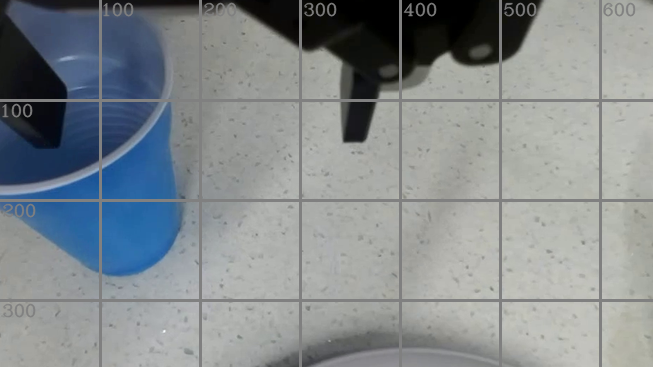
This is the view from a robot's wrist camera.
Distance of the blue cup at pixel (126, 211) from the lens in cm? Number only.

19.9

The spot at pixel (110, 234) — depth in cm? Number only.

20.9

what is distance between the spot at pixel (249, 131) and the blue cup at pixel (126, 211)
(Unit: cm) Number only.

12.7

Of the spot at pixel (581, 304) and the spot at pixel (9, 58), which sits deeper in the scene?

spot at pixel (581, 304)

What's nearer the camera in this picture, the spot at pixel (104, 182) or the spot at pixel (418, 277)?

spot at pixel (104, 182)

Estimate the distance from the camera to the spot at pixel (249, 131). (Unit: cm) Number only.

31.4

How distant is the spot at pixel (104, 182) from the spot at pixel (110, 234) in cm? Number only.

4.7

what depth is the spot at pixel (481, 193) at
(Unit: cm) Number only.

30.5

